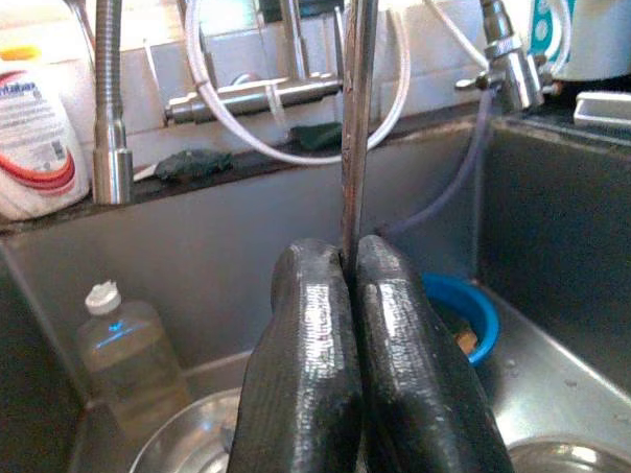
Depth check: is the thin metal rod at pixel x=357, y=121 in front of the surface at x=77, y=272 from the camera's point of view?
Yes
Of the surface at x=202, y=148 and the surface at x=352, y=95, which sits deeper in the scene? Reply in plain English.
The surface at x=202, y=148, it's more distant.
Looking at this photo, what's the depth of the surface at x=149, y=102? Reply in plain English.
Approximately 40.6 centimeters.
Which is further into the scene, the surface at x=401, y=265 or the surface at x=76, y=29? Reply in plain English.
The surface at x=76, y=29 is deeper.
What depth would a depth sensor at the camera report for the surface at x=487, y=307? Reply in plain English.
It's roughly 43.9 centimeters from the lens.
